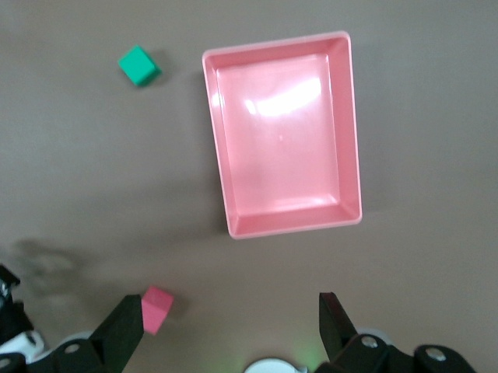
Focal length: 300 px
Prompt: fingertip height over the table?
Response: 46.6 centimeters

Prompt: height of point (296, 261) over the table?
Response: 0.0 centimeters

